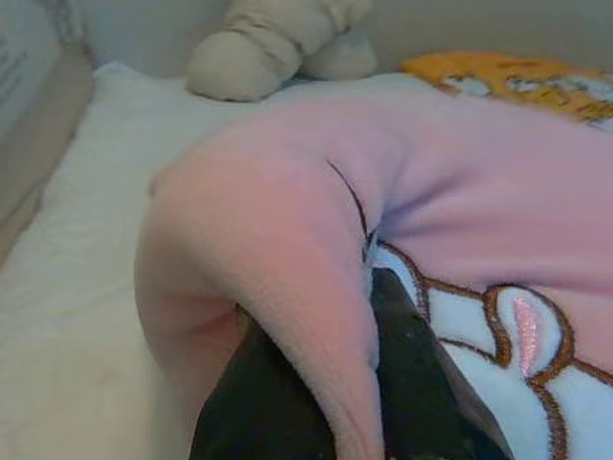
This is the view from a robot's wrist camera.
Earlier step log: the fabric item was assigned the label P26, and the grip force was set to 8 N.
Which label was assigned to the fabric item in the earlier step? The fabric item was assigned the label P26.
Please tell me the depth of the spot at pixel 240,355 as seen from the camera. 6.6 cm.
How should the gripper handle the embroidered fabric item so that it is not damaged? It should grip a fold of the fabric gently and lift slowly to avoid pulling on the stitching.
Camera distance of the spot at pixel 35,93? 83.7 cm.
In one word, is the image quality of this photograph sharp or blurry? Blurry
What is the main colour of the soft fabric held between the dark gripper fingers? Light pink
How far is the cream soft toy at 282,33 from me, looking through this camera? 108.5 cm.
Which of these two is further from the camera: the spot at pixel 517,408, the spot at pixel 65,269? The spot at pixel 65,269.
